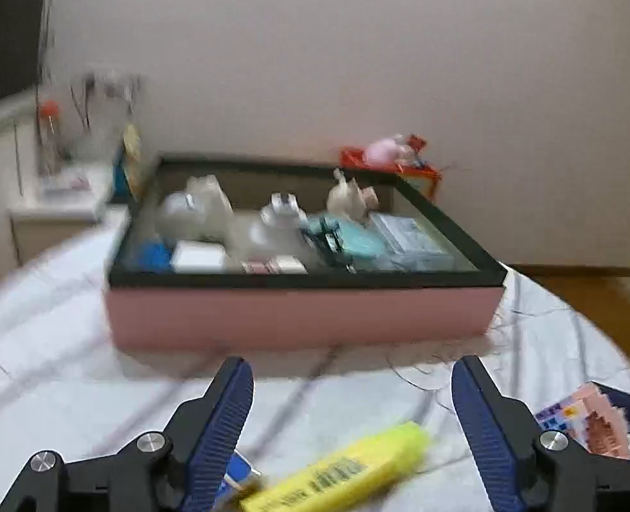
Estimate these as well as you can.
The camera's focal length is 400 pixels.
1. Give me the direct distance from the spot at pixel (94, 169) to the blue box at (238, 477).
132.3 cm
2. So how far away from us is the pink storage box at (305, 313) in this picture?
24.3 cm
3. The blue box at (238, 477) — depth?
15.4 cm
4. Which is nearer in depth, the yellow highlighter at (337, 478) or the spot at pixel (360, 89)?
the yellow highlighter at (337, 478)
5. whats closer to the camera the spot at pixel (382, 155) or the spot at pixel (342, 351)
the spot at pixel (342, 351)
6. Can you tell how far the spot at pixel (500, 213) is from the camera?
176.2 cm
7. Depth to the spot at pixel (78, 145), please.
117.6 cm
